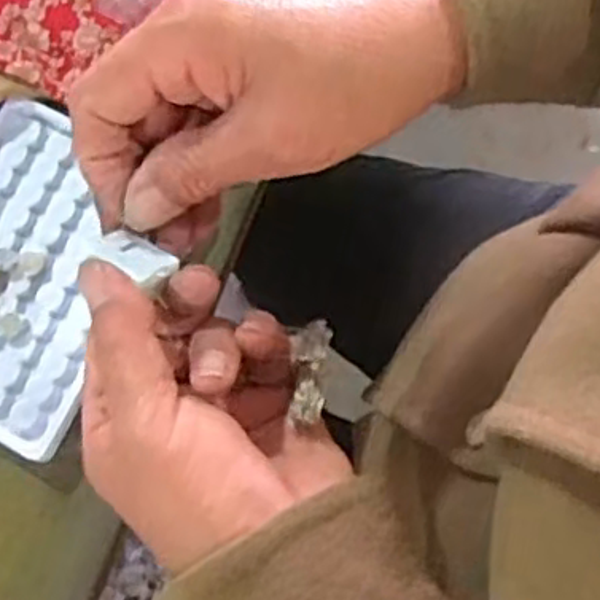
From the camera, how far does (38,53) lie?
1.321 ft

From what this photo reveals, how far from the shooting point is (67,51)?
0.407 metres

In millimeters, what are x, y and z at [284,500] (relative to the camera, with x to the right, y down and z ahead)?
(-5, 57, 275)

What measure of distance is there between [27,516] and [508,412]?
21.9 cm

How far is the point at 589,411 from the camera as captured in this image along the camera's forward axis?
0.785 ft

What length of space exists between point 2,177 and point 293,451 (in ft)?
0.611

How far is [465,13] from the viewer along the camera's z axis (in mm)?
272

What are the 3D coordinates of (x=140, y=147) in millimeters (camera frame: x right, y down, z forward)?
(-53, -51, 309)

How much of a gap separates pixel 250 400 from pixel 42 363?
107 millimetres

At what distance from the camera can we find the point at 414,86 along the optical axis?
0.280 meters

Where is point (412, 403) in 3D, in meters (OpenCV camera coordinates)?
(0.051, 0.046, 0.428)

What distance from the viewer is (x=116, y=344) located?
0.286 metres

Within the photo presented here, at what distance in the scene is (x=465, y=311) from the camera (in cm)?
43.3

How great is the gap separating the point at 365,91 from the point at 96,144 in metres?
0.085

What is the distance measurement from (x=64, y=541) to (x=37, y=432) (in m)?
0.045

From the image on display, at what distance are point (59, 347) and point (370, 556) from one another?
0.171 metres

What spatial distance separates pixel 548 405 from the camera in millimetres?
249

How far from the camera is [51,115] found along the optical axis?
0.405 m
